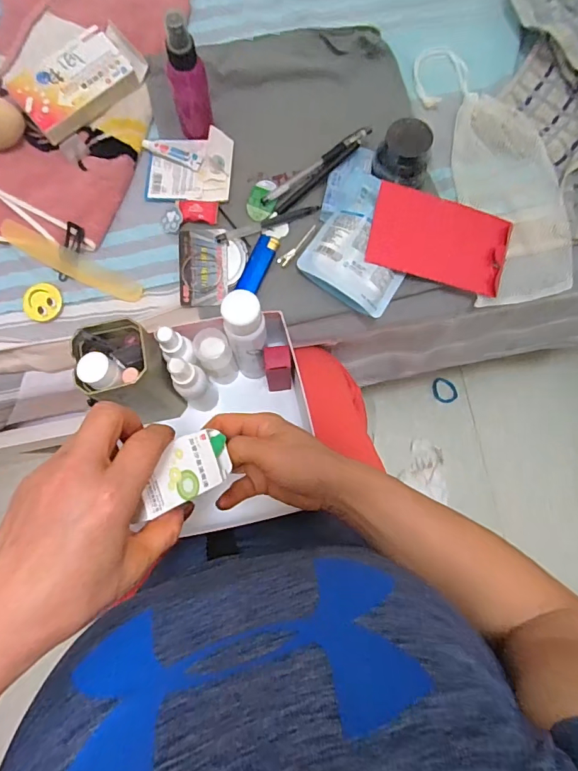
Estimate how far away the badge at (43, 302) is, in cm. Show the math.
Opposite edges: (22, 302), (63, 302)
Physical span across the line of sight ≈ 4.6 cm
Apparent span = 63 - 22 = 41 px
Focal length ≈ 440 px
Depth = focal length × physical span / apparent span = 440 × 4.6 / 41 = 49.4 cm
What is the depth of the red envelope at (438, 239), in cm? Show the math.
Opposite edges: (372, 220), (505, 259)
Physical span across the line of sight ≈ 15.0 cm
Apparent span = √((505 - 372)² + (259 - 220)²) = 139 px
Depth = focal length × physical span / apparent span = 440 × 15.0 / 139 = 47.5 cm
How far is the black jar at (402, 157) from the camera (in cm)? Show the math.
Opposite edges: (414, 117), (396, 183)
Physical span across the line of sight ≈ 7.4 cm
Apparent span = √((414 - 396)² + (183 - 117)²) = 68 px
Depth = focal length × physical span / apparent span = 440 × 7.4 / 68 = 47.9 cm
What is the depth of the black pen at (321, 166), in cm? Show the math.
Opposite edges: (266, 202), (370, 128)
Physical span across the line of sight ≈ 14.4 cm
Apparent span = √((370 - 266)² + (202 - 128)²) = 128 px
Depth = focal length × physical span / apparent span = 440 × 14.4 / 128 = 49.5 cm
